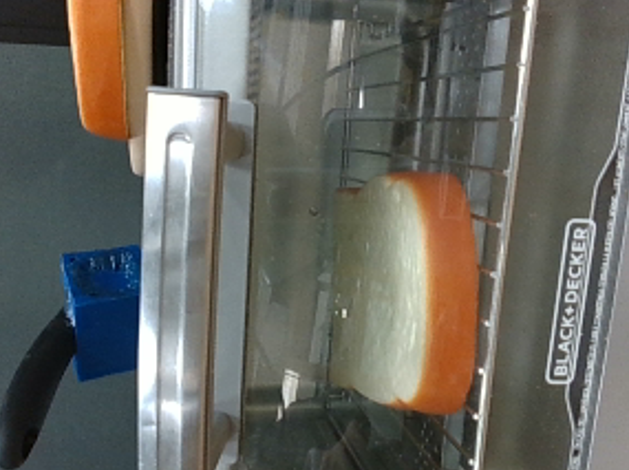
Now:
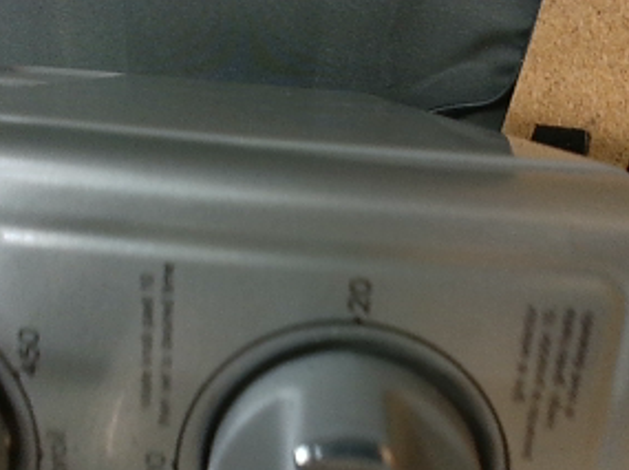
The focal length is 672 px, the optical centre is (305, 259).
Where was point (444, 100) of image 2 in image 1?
out of view
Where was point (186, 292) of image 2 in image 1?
out of view
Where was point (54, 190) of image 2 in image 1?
out of view
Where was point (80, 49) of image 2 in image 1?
out of view
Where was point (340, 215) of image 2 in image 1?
out of view
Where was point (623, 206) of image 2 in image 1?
out of view
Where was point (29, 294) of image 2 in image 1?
out of view
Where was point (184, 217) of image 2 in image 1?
out of view
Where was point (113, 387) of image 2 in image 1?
out of view
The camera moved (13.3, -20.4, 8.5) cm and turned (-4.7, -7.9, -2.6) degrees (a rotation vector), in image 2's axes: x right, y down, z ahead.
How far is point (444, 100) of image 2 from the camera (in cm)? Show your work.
In image 1: out of view, so can't triangulate
Depth ~ 35.3 cm
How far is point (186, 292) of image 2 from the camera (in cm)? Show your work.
In image 1: out of view, so can't triangulate
Depth ~ 8.2 cm
